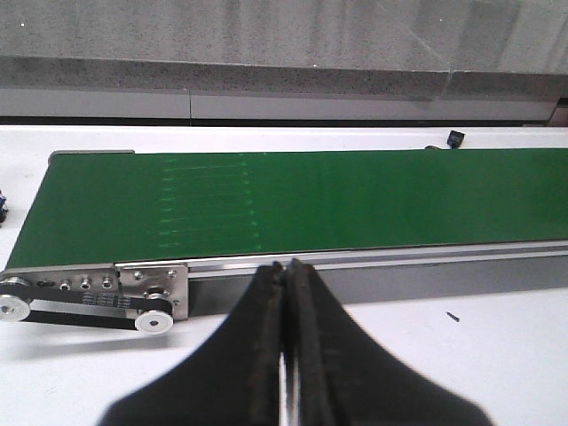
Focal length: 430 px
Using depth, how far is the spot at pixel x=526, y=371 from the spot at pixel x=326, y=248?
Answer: About 199 mm.
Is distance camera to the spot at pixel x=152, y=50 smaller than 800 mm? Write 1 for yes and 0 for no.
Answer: 1
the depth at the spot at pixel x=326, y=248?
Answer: About 363 mm.
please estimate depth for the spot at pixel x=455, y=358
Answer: About 375 mm.
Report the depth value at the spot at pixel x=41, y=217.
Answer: About 360 mm.
